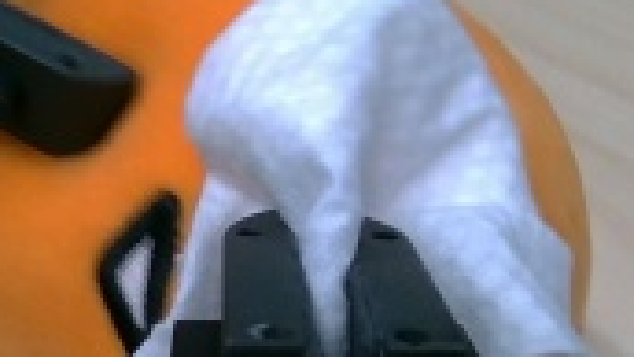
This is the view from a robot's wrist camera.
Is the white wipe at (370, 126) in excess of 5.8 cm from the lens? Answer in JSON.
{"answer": true}
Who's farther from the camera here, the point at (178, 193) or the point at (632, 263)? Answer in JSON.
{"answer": "point at (632, 263)"}
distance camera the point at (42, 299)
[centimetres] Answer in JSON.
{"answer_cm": 11.9}
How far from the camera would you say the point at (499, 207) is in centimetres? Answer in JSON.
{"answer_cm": 11.7}
